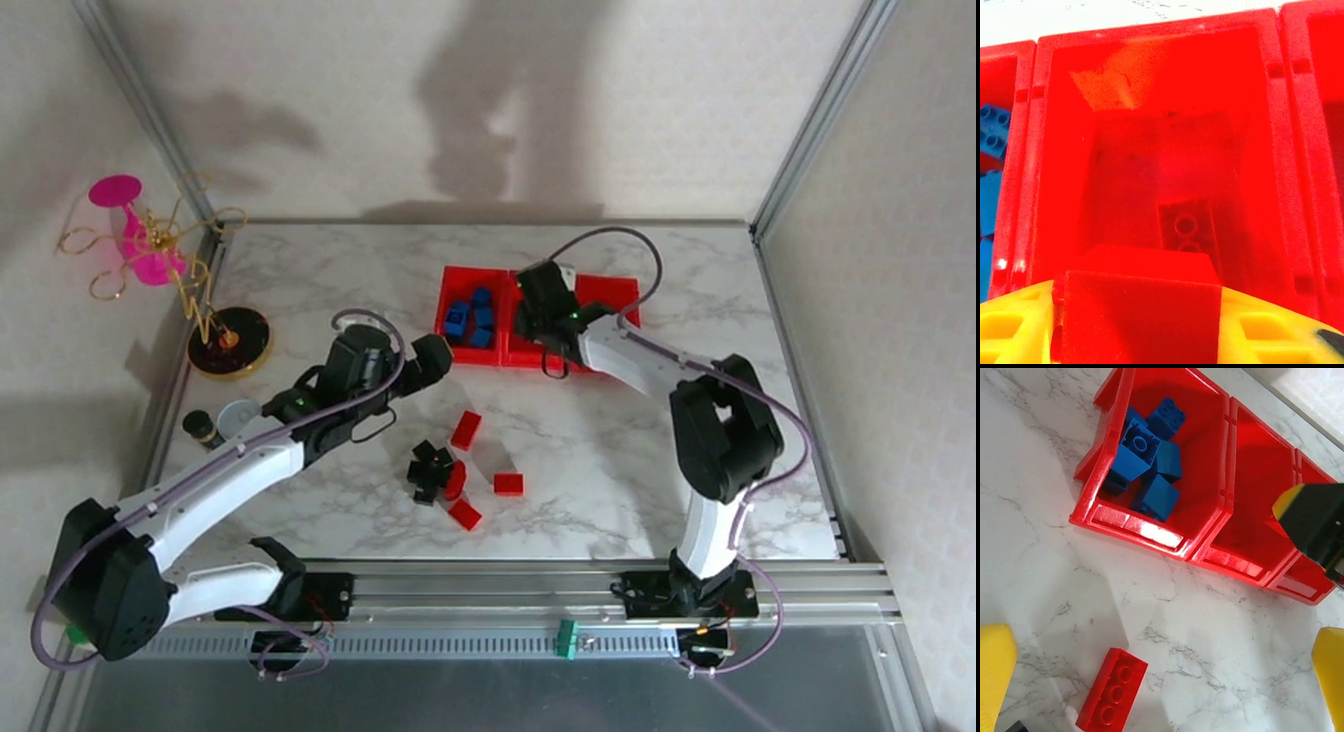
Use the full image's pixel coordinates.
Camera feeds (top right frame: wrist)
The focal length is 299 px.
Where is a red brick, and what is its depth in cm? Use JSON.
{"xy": [1144, 264], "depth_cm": 7.8}
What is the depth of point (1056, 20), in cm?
26.2
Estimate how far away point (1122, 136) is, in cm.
21.6
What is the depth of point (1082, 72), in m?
0.169
